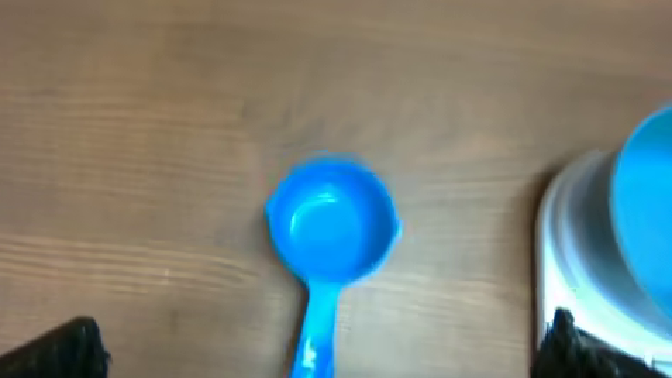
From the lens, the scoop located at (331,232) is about 36.0 centimeters away.
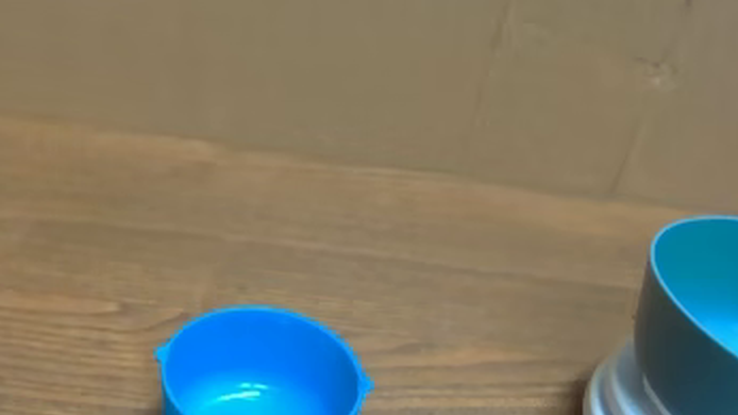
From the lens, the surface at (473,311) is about 45.2 centimeters away.
